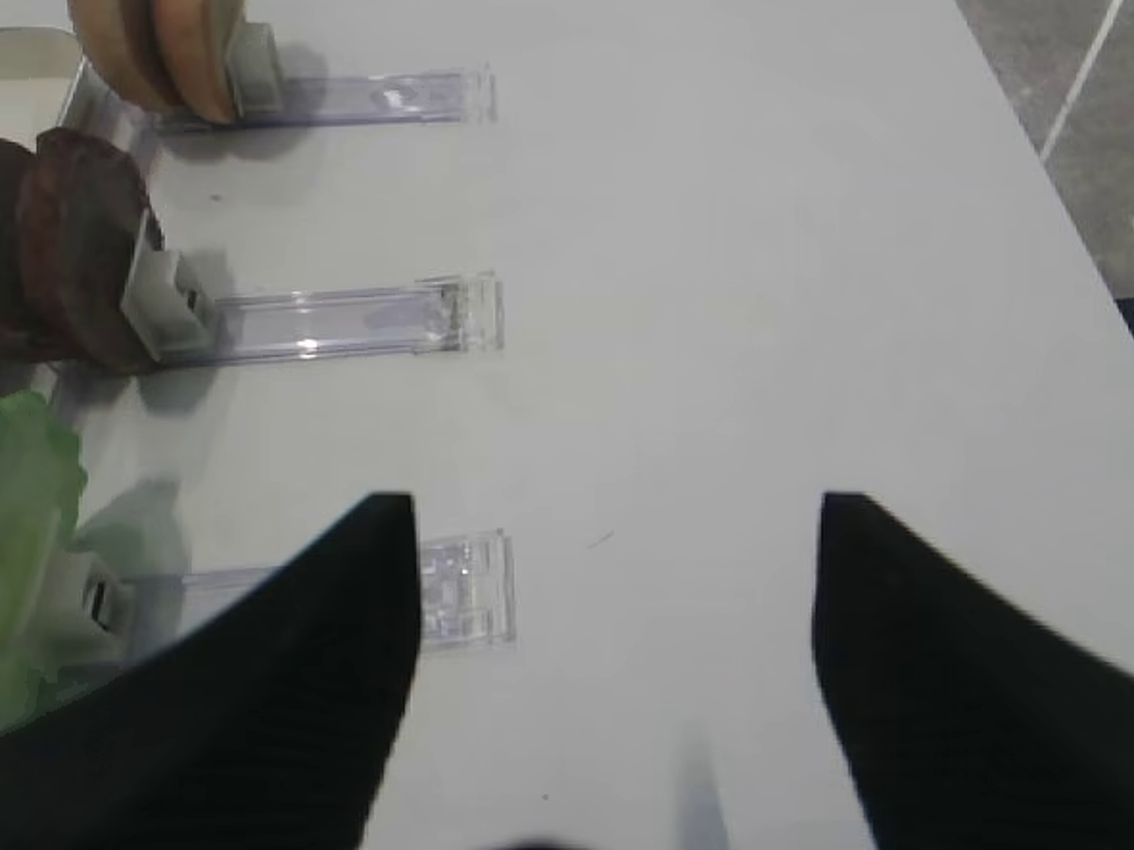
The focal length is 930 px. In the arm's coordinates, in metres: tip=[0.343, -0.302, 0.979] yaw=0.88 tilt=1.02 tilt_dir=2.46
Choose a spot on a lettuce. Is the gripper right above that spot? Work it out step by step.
Lettuce: at (35, 507)
Going straight down, the gripper lands at: (612, 848)
Offset right in the image ≈ -0.172 m
Offset up in the image ≈ 0.079 m
Image right, in the arm's axes = (cos(yaw), sin(yaw)) = (cos(0.88), sin(0.88)) = (0.637, 0.771)
Image up, in the arm's axes = (-sin(yaw), cos(yaw)) = (-0.771, 0.637)
Move = offset right × image right + offset up × image up = -0.172 × (0.637, 0.771) + 0.079 × (-0.771, 0.637) = (-0.170, -0.082) m
New position = tip + move = (0.343, -0.302) + (-0.170, -0.082) = (0.173, -0.384) m
Distance to move = √((-0.170)² + (-0.082)²) = 0.189 m
Lined up (within 0.02 m)? 0.189 ≥ 0.02, so no
